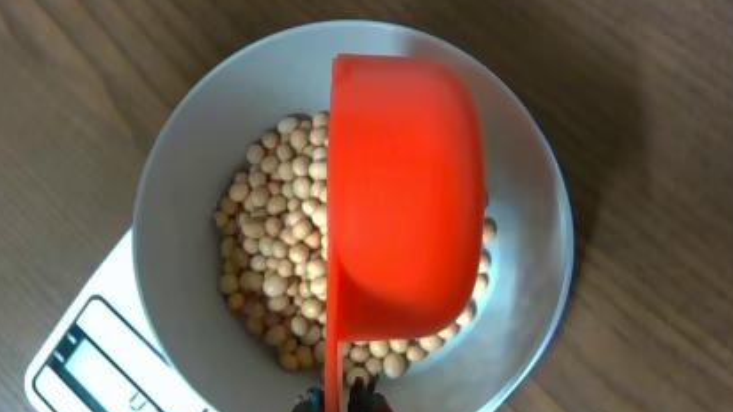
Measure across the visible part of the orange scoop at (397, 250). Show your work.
Physical size: about 2.7 cm
Edge pixels: (328, 250), (479, 251)
Size in pixels = sqrt((479 - 328)^2 + (251 - 250)^2) = 151 px
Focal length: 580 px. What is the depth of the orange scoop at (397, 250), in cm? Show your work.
Distance = focal length * physical size / size in pixels = 580 * 2.7 / 151 = 10.4 cm
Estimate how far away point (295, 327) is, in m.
0.192
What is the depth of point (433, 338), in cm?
19.0
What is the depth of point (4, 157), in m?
0.274
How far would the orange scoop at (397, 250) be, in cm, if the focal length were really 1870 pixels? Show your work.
Distance = focal length * physical size / size in pixels = 1870 * 2.7 / 151 = 33.4 cm
